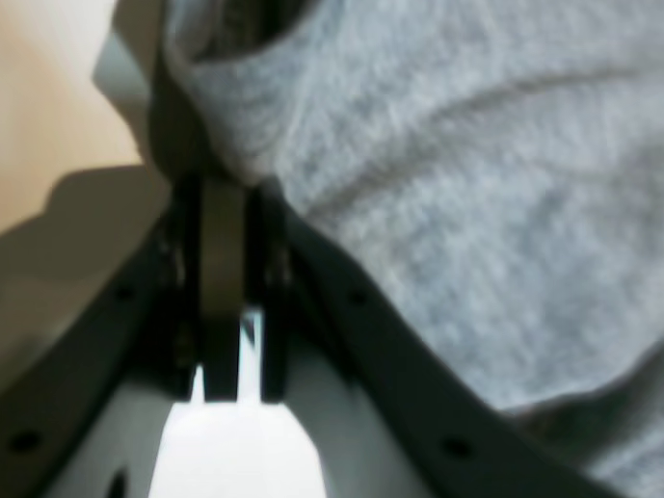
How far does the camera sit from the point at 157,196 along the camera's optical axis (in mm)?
115

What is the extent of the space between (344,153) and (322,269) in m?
0.051

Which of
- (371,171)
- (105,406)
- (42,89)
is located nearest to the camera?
(105,406)

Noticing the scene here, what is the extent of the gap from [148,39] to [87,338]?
66 mm

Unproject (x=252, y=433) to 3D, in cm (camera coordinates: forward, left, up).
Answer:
(15.0, 2.3, -5.3)

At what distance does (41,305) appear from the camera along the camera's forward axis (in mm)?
106

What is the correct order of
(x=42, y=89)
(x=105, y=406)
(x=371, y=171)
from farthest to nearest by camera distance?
1. (x=371, y=171)
2. (x=42, y=89)
3. (x=105, y=406)

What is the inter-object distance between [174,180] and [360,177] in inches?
1.84

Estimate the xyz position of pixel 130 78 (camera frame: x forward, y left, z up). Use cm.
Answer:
(10.5, 4.2, 3.6)

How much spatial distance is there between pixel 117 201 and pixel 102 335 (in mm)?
47

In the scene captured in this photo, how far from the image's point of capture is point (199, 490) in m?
0.145

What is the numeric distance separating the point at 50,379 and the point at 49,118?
0.059 m

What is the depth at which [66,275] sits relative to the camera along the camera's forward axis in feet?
0.351

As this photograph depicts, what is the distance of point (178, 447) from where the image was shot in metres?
0.137

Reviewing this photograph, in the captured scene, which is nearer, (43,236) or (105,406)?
(105,406)

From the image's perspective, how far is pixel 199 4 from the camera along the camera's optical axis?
105mm

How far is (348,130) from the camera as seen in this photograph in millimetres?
131

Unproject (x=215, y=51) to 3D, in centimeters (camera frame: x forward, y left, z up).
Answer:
(10.7, 2.4, 4.1)

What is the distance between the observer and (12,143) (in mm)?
95

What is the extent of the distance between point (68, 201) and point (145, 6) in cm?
4.3

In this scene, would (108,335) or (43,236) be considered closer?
(108,335)

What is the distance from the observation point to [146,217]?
4.50 inches

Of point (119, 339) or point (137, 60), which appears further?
point (137, 60)
